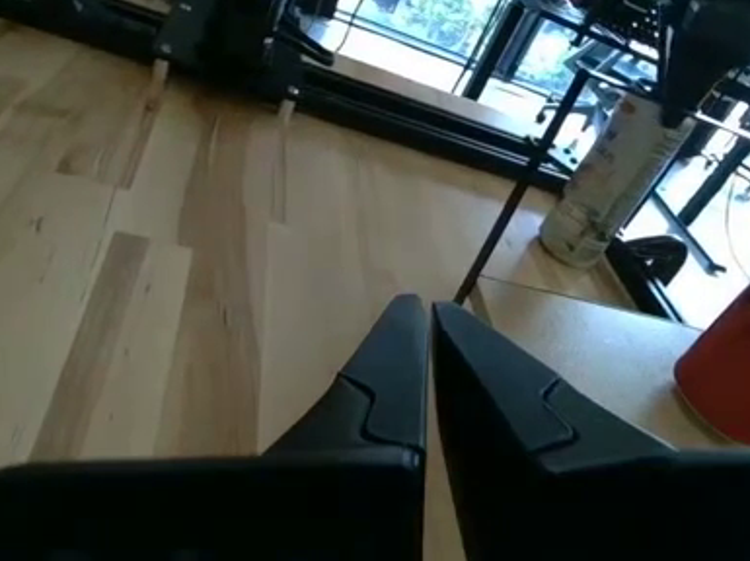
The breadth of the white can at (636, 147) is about six centimetres.
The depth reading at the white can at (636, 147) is forty-eight centimetres.
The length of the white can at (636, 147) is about fifteen centimetres.
